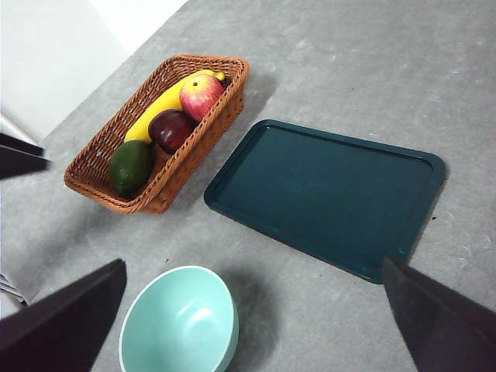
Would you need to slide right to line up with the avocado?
no

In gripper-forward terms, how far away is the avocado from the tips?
about 0.379 meters

